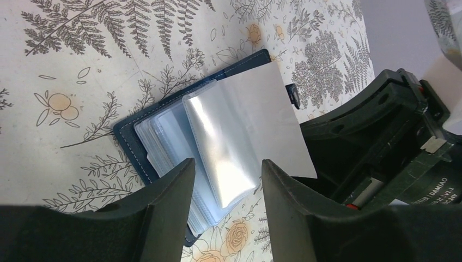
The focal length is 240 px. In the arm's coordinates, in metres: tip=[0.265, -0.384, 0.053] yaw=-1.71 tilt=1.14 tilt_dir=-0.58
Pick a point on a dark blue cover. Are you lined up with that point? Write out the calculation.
Dark blue cover: at (126, 135)
Going straight down, the gripper lands at: (210, 162)
Gap right in the picture ≈ -0.050 m
Gap up in the picture ≈ 0.017 m
Picture right, in the arm's axes = (cos(yaw), sin(yaw)) = (cos(-1.71), sin(-1.71)) = (-0.139, -0.990)
Picture up, in the arm's axes = (-sin(yaw), cos(yaw)) = (0.990, -0.139)
Move = gap right × picture right + gap up × picture up = -0.050 × (-0.139, -0.990) + 0.017 × (0.990, -0.139) = (0.024, 0.047) m
New position = tip + move = (0.265, -0.384) + (0.024, 0.047) = (0.289, -0.337) m
Length of the move = √(0.024² + 0.047²) = 0.053 m
Lined up (within 0.02 m)? 0.053 ≥ 0.02, so no
